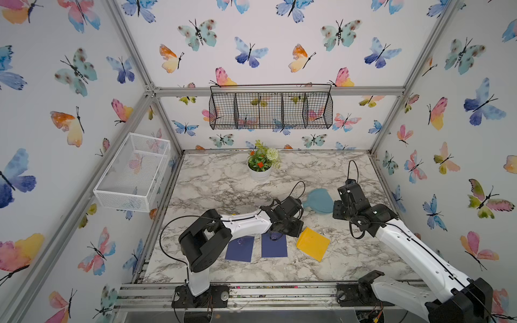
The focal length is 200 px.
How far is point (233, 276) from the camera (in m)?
0.805
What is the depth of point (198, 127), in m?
1.144
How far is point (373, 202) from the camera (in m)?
1.018
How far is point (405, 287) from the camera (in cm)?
56.1
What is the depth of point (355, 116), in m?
1.088
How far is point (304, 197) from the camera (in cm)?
103.4
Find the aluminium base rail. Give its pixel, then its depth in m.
(264, 295), 0.767 m
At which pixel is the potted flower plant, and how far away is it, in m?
(261, 160), 0.973 m
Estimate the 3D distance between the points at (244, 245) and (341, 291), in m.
0.416
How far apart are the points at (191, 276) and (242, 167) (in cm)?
69.0
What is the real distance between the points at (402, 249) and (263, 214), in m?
0.370
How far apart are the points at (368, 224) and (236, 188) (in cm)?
69.0
